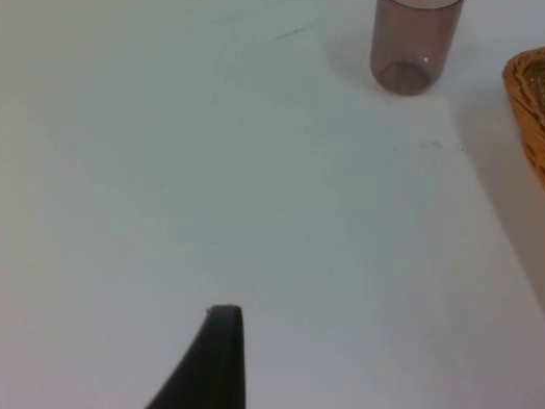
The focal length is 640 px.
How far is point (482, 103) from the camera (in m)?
0.569
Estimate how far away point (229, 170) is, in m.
0.525
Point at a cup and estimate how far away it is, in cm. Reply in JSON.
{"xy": [415, 24], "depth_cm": 52.2}
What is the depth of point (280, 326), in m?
0.431
